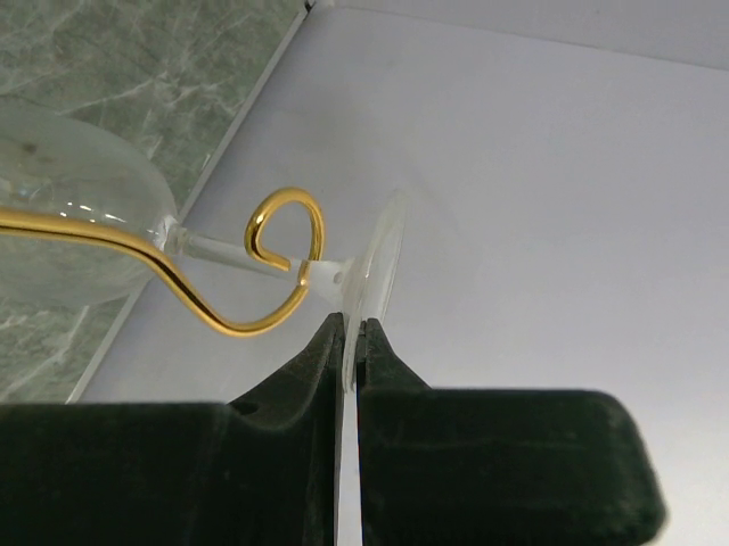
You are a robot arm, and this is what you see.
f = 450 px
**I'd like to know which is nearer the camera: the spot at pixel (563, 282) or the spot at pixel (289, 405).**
spot at pixel (289, 405)

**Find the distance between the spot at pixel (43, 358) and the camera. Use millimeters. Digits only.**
364

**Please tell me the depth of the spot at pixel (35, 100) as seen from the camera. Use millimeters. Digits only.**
294

